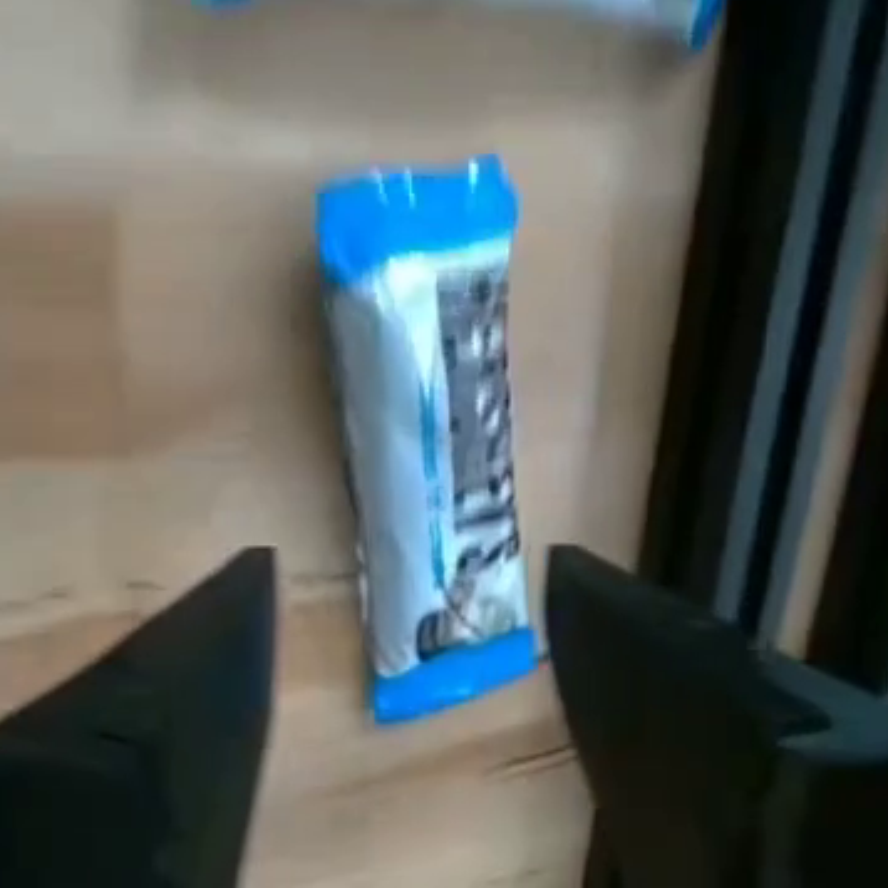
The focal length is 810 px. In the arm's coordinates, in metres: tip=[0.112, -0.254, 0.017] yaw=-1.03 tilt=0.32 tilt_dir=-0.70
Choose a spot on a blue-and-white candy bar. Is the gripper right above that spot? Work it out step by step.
Blue-and-white candy bar: pixel (435, 442)
Where the gripper would land: (370, 523)
Error right in the picture: about 0.009 m
Error up in the picture: about 0.013 m
Picture right, in the arm's axes = (cos(yaw), sin(yaw)) = (cos(-1.03), sin(-1.03)) = (0.515, -0.857)
Picture up, in the arm's axes = (-sin(yaw), cos(yaw)) = (0.857, 0.515)
Move = error right * picture right + error up * picture up = 0.009 * (0.515, -0.857) + 0.013 * (0.857, 0.515) = (0.016, -0.001) m
Target = tip + move = (0.112, -0.254) + (0.016, -0.001) = (0.128, -0.255) m
Distance to move = sqrt(0.016^2 + (-0.001)^2) = 0.016 m
Lined up (within 0.02 m)? 0.016 < 0.02, so yes
